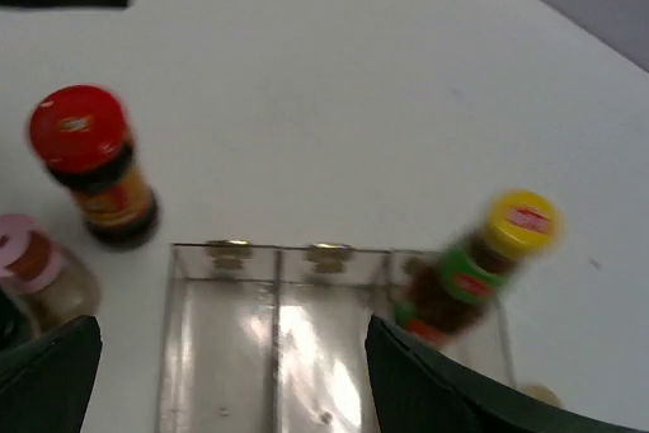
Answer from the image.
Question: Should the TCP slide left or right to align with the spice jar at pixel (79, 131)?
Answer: Left, as far as I can tell.

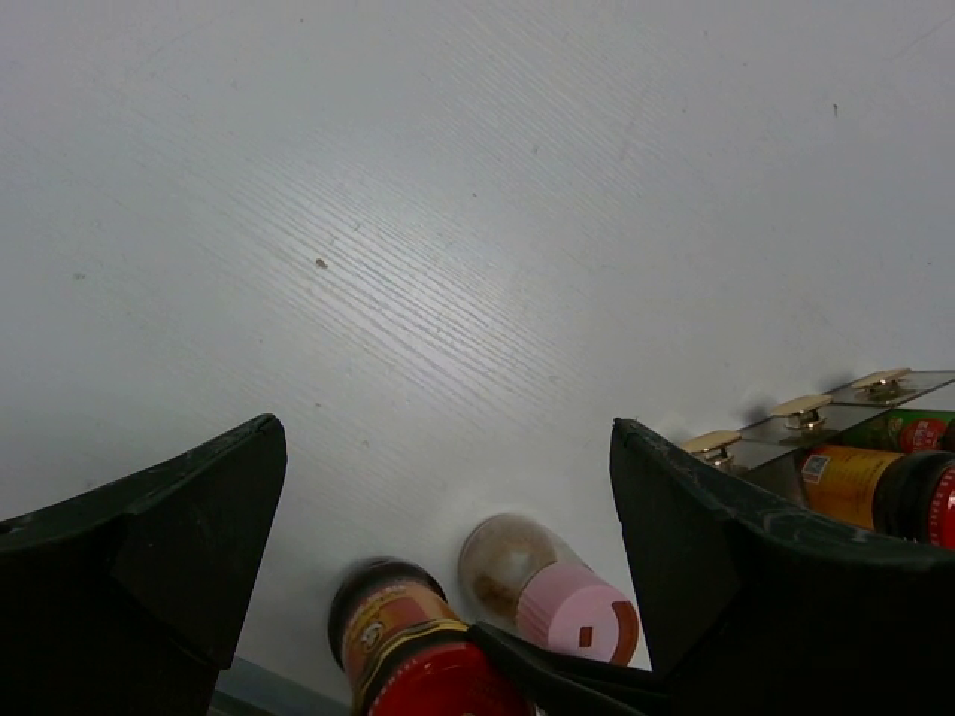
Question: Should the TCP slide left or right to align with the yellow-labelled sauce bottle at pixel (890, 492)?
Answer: Right, as far as I can tell.

